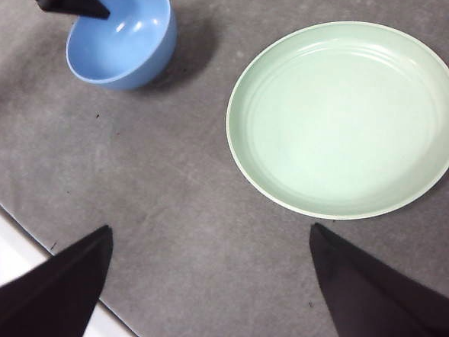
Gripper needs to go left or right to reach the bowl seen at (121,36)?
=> The bowl seen at (121,36) is positioned to the gripper's left.
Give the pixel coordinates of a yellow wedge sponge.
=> I can't answer that: there isn't a yellow wedge sponge in the photo.
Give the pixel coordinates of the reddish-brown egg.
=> I can't spot any reddish-brown egg.
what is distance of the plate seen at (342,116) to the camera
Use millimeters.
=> The depth of the plate seen at (342,116) is 329mm.
